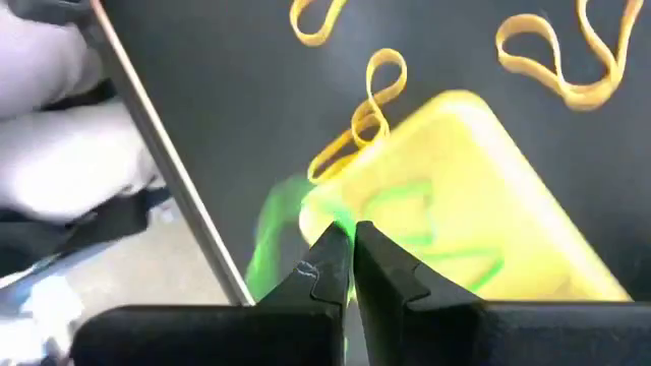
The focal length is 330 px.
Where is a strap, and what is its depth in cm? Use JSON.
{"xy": [367, 118], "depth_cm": 24.7}
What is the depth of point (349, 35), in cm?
23.6
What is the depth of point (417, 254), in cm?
26.4
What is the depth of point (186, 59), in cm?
27.1
